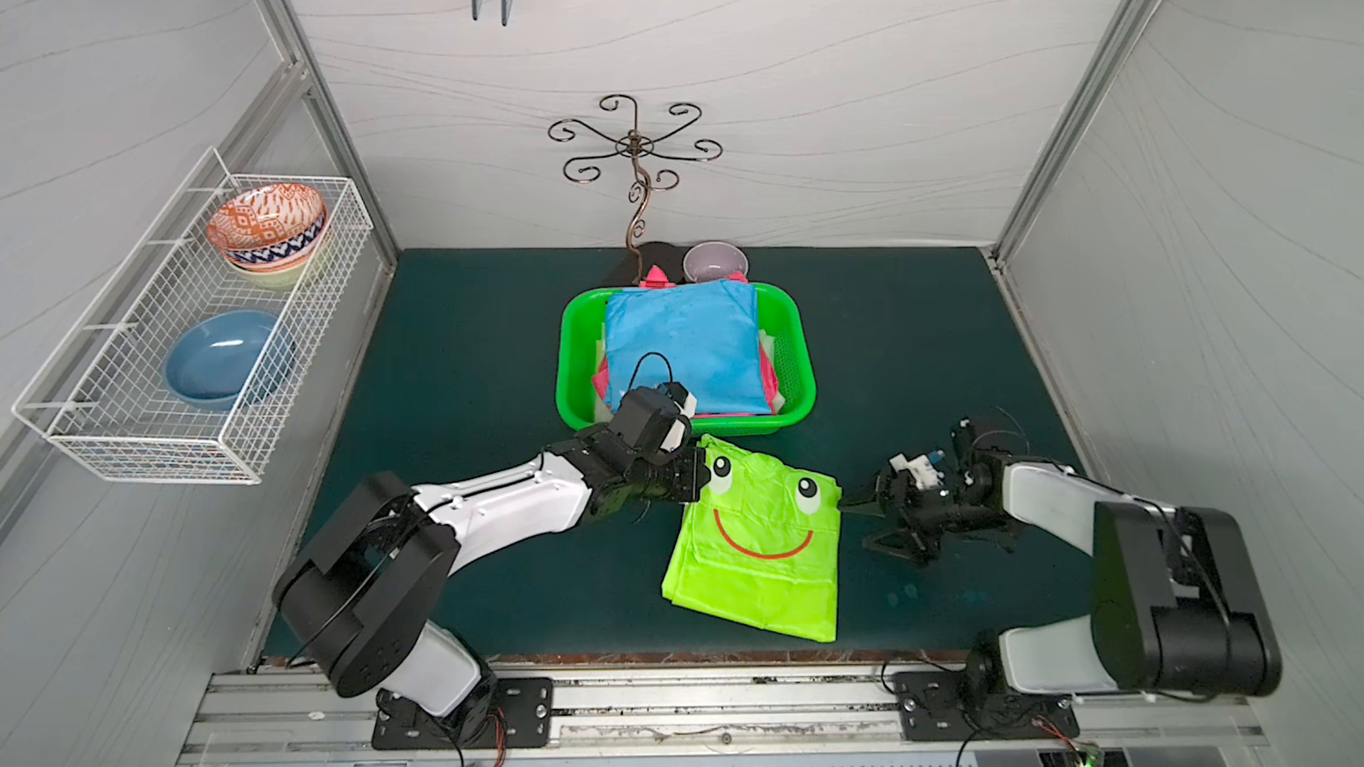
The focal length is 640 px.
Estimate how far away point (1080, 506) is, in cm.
55.2
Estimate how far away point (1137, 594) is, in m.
0.452
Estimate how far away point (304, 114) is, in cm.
98.9
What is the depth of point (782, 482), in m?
0.906
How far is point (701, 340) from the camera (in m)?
0.998
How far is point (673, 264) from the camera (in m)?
1.136
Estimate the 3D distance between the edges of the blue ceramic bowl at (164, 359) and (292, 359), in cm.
13.5
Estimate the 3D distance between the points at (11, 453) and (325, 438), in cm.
50.9
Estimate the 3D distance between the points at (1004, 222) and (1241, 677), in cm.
92.4
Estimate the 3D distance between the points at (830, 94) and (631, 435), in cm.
63.6
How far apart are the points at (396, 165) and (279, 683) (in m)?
0.765
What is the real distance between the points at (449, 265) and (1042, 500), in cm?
102.2
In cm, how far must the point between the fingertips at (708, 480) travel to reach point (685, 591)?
14.2
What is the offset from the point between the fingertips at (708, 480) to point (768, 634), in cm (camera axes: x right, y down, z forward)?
7.2, 17.8, -6.1
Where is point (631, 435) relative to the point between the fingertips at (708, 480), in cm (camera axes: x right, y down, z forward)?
-9.3, -9.6, -18.2
